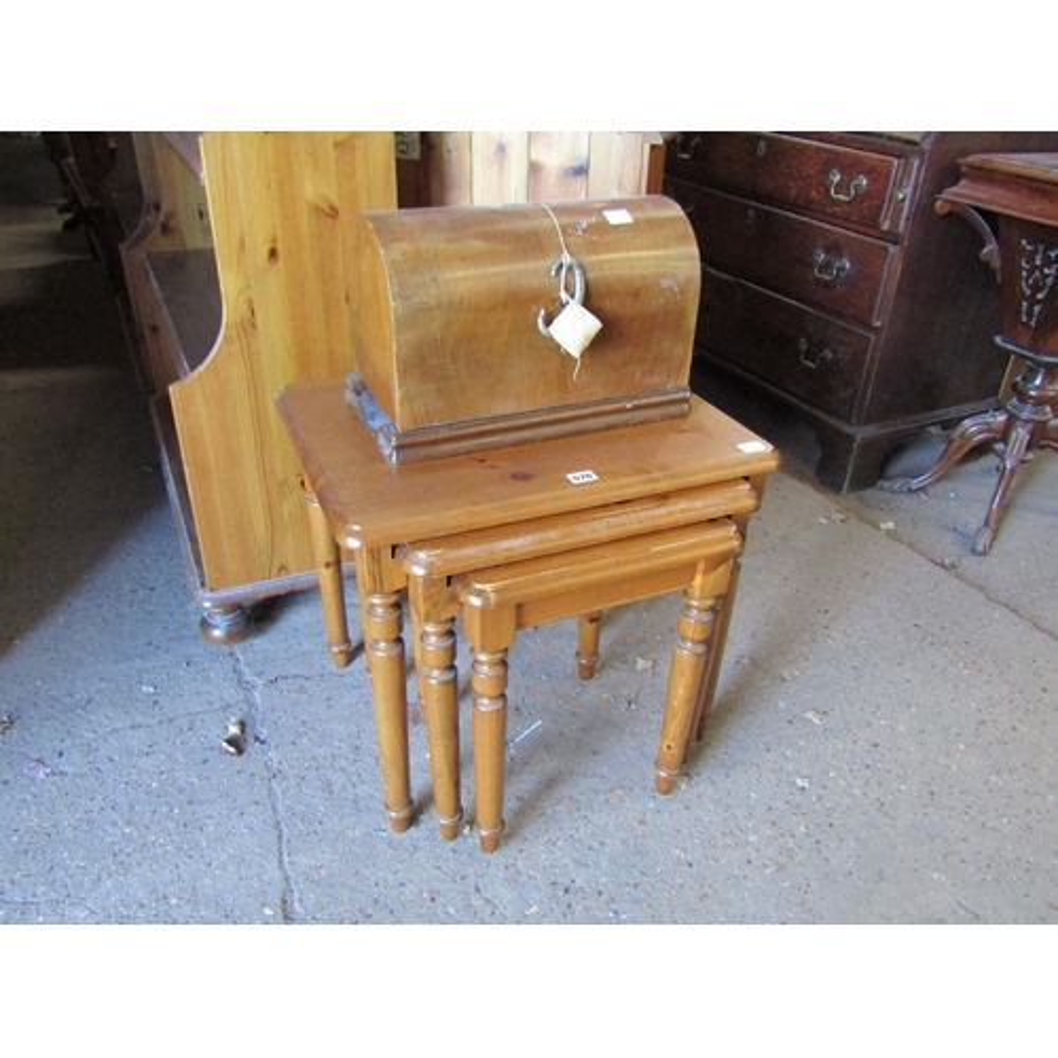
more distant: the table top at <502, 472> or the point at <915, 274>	The point at <915, 274>.
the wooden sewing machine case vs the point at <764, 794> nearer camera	The wooden sewing machine case.
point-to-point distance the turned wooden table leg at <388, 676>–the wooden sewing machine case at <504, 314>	50 cm.
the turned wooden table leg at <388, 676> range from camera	183 cm.
